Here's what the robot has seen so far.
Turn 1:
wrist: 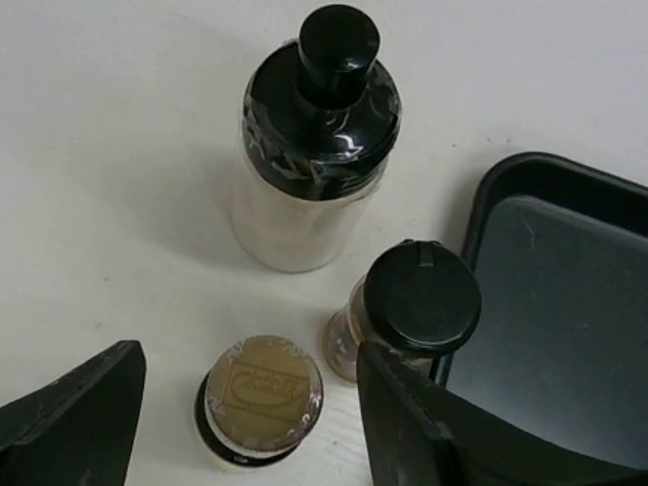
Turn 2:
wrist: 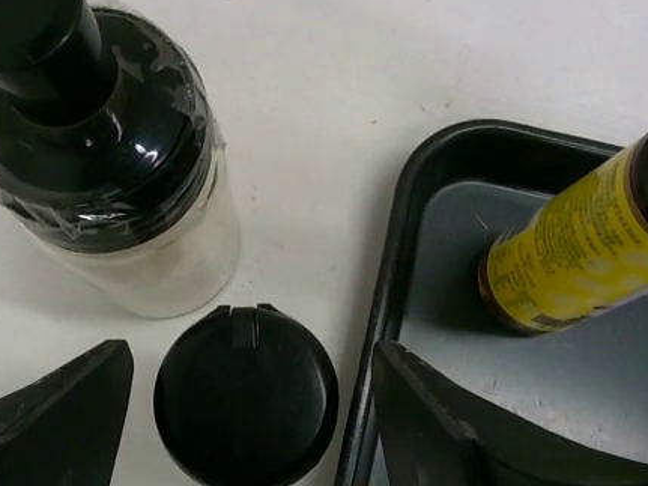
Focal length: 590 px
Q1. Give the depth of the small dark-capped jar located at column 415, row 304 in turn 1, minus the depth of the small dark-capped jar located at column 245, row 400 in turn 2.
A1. 7.7 cm.

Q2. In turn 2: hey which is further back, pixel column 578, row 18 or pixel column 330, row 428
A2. Pixel column 578, row 18.

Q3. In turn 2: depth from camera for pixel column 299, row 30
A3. Roughly 27.5 cm.

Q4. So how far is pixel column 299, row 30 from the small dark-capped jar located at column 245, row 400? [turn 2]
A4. Roughly 20.0 cm.

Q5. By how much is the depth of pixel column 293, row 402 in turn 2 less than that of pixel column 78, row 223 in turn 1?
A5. 17.1 cm.

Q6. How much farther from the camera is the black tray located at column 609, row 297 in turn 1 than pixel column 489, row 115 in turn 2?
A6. 6.2 cm.

